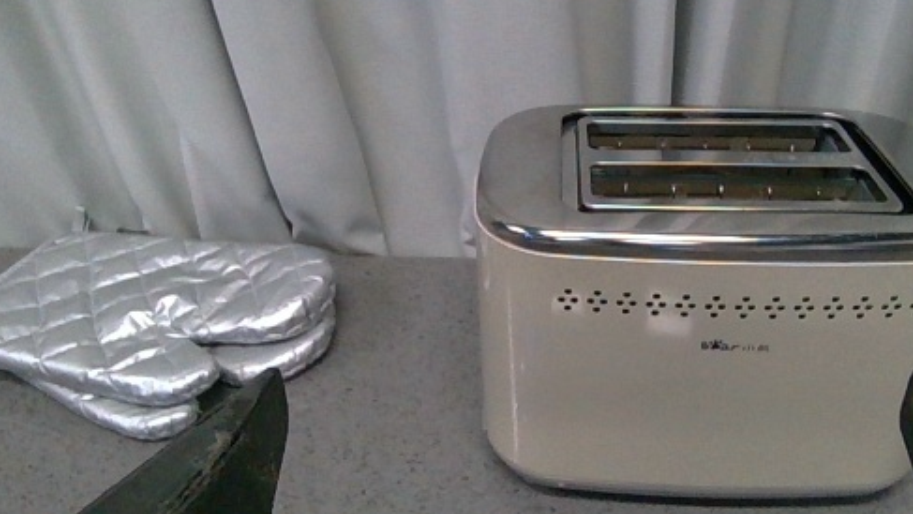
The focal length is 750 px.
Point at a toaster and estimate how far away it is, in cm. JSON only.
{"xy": [718, 287], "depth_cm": 33.2}
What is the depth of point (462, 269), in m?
0.619
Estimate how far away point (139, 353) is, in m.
0.477
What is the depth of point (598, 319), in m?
0.346
